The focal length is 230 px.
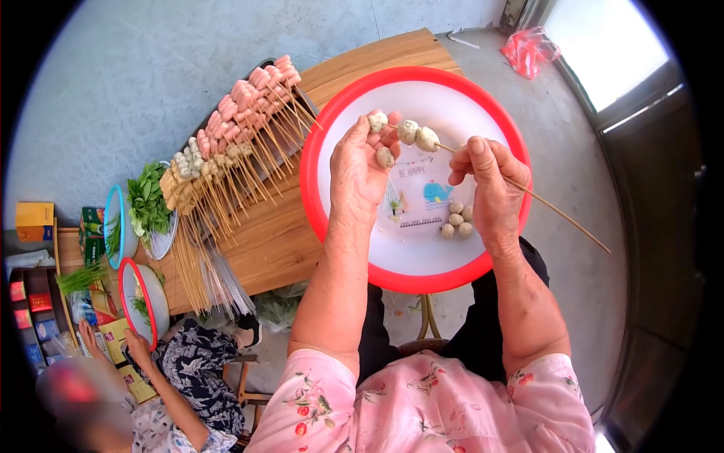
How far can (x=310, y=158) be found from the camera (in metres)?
0.367

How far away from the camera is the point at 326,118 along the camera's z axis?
1.192 feet

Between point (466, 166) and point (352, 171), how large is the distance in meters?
0.126

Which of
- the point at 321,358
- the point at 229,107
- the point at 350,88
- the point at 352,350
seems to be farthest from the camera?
the point at 229,107

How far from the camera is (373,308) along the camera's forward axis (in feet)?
1.252

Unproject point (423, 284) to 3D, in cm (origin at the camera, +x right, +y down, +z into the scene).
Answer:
(9.7, 8.6, 32.2)

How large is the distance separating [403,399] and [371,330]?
141mm

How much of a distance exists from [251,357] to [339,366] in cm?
88.8

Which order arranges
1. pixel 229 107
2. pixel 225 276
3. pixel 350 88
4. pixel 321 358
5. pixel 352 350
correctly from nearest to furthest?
pixel 321 358 → pixel 352 350 → pixel 350 88 → pixel 229 107 → pixel 225 276

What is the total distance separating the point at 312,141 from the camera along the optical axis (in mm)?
367

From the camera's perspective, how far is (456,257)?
392 mm

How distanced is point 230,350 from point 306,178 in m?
0.647

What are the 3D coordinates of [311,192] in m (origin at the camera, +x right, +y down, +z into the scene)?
(-0.073, -0.053, 0.367)

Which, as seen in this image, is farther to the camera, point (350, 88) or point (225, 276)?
point (225, 276)

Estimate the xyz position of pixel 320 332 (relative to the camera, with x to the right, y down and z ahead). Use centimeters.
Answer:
(-4.4, 12.9, 25.7)

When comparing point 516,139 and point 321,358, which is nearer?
point 321,358

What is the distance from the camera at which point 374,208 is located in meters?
0.273

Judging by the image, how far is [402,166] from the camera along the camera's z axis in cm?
44.6

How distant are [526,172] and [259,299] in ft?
2.781

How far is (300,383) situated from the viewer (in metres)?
0.204

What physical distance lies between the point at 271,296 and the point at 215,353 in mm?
286

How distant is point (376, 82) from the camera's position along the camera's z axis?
349 mm
